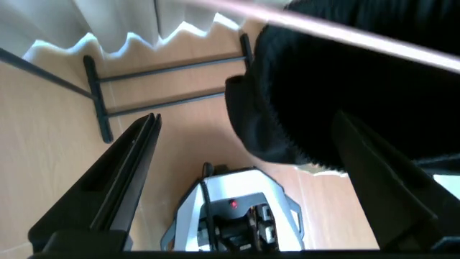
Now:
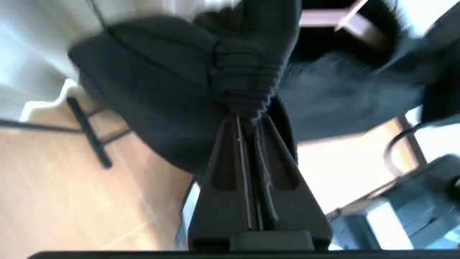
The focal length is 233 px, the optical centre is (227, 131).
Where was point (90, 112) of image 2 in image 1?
[103, 78]
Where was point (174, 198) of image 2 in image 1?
[169, 194]
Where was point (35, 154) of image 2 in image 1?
[34, 106]
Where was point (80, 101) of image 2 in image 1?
[96, 63]
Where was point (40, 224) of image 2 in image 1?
[18, 183]
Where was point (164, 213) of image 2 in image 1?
[154, 206]
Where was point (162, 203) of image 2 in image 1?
[154, 195]
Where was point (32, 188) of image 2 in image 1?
[20, 142]
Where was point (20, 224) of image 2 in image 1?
out of view
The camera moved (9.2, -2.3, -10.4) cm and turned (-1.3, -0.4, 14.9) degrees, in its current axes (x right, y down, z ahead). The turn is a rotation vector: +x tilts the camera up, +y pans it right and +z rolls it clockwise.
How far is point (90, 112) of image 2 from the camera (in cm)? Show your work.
In image 1: (103, 78)
Lens distortion: small
Corrected for the turn = (103, 78) rotated by (1.3, 0.4, -14.9) degrees = (94, 106)
Shift in y = 106 - 112 = -6 px, too small to triangulate
Estimated depth: about 119.6 cm
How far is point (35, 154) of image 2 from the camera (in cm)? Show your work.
In image 1: (34, 106)
Lens distortion: small
Corrected for the turn = (34, 106) rotated by (1.3, 0.4, -14.9) degrees = (36, 151)
Shift in y = 151 - 154 = -3 px, too small to triangulate
Estimated depth: about 115.3 cm
